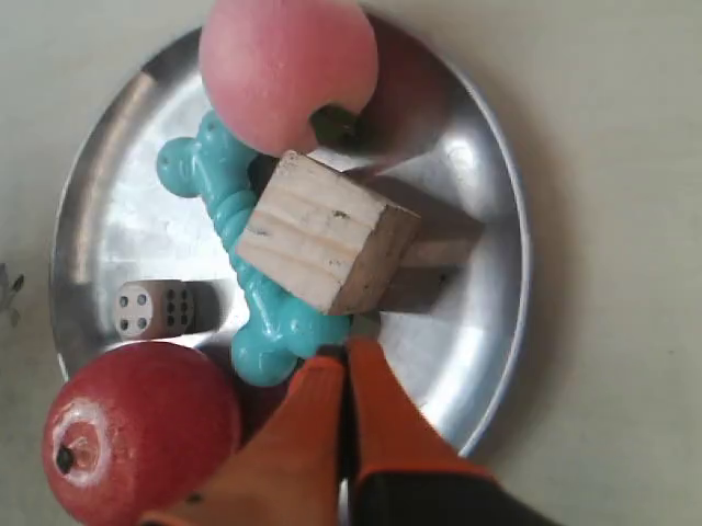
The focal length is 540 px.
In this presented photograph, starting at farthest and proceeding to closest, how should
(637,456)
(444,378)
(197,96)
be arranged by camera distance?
(197,96) > (444,378) > (637,456)

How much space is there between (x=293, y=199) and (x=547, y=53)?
0.125 metres

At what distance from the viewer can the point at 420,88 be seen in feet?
0.786

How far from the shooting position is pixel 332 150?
0.265 m

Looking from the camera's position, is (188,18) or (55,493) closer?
(55,493)

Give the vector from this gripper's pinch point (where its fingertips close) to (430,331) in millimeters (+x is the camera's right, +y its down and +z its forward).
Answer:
(36, 7, 114)

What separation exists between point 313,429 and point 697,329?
173mm

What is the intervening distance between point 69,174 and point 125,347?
146 mm

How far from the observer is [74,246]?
0.323 m

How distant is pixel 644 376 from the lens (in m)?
0.200

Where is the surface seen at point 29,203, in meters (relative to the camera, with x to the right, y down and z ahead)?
(-0.209, -0.025, 0.355)

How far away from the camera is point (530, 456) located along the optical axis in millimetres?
213

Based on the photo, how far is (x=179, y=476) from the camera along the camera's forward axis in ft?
0.694

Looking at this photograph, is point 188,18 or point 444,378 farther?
point 188,18

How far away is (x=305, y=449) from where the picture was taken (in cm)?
7.5

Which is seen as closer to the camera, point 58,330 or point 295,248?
point 295,248

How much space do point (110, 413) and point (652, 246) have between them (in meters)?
0.218

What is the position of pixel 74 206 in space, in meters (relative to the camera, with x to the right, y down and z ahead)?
(-0.169, -0.021, 0.334)

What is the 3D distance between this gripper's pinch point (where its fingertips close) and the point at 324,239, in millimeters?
87

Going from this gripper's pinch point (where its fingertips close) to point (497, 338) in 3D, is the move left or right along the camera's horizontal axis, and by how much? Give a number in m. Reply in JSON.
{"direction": "right", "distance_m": 0.061}

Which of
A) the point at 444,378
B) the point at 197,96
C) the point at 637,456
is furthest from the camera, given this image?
the point at 197,96

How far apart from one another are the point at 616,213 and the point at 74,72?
13.02 inches

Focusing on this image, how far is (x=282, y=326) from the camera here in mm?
225

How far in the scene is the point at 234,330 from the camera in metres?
0.277

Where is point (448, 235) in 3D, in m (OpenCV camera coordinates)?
(0.043, -0.003, 0.235)

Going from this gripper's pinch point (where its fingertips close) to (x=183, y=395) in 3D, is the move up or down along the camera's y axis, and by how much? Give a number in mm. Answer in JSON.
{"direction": "down", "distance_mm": 32}

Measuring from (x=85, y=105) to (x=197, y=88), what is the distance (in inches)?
3.72
